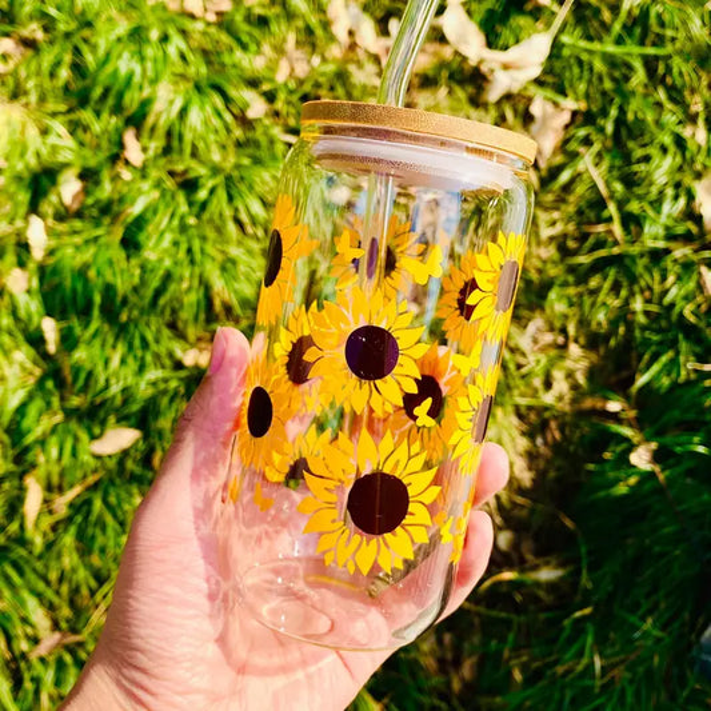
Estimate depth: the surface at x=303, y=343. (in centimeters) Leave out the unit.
34.7

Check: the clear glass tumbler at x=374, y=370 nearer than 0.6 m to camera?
yes

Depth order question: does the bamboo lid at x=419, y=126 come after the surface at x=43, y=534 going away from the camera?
no

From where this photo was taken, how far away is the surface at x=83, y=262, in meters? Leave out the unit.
0.500

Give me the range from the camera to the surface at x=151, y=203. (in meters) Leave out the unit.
0.508

